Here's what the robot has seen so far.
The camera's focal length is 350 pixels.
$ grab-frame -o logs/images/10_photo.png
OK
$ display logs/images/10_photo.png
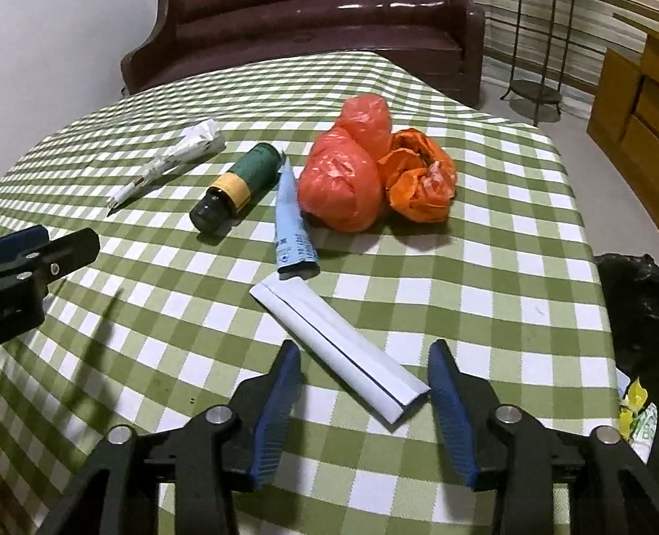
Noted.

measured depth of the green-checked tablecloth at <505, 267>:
15.1cm
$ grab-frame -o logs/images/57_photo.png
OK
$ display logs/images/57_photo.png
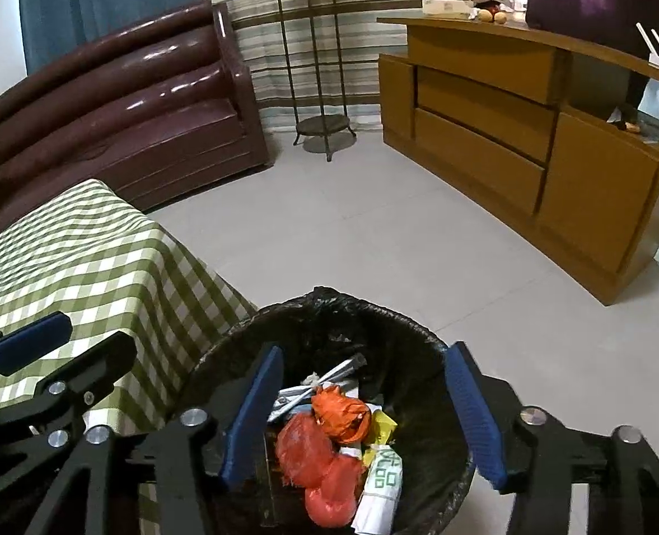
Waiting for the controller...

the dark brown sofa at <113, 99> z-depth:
157.6cm
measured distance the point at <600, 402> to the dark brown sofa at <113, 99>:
254.7cm
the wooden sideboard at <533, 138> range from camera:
82.6cm
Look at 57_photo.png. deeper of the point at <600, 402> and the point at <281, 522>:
the point at <600, 402>
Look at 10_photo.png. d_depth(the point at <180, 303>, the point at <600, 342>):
5.0cm
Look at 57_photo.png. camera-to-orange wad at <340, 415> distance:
26.6cm
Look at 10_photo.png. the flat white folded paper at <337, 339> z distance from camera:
13.1cm
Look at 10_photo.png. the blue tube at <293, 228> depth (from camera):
17.3cm
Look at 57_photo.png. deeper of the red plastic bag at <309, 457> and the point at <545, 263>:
the point at <545, 263>
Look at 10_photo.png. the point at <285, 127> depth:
26.2cm
